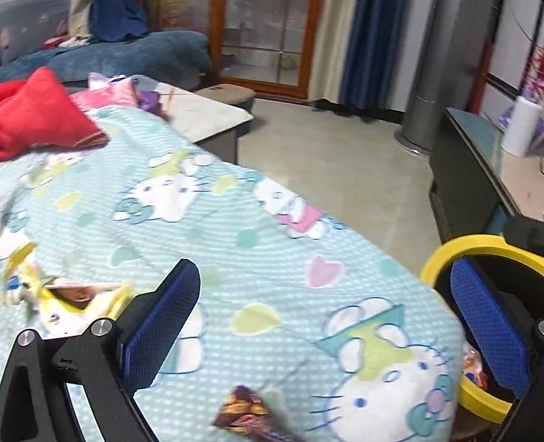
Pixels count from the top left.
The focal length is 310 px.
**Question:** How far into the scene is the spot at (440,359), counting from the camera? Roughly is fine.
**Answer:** The camera is 18 cm from the spot at (440,359).

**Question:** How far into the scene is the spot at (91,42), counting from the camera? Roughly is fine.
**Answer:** The camera is 169 cm from the spot at (91,42).

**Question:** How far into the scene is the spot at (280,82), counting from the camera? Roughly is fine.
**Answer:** The camera is 228 cm from the spot at (280,82).

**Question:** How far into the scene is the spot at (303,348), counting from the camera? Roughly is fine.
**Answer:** The camera is 19 cm from the spot at (303,348).

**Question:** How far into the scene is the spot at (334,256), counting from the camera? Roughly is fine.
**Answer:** The camera is 25 cm from the spot at (334,256).

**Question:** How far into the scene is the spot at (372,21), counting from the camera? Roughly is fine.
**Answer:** The camera is 151 cm from the spot at (372,21).

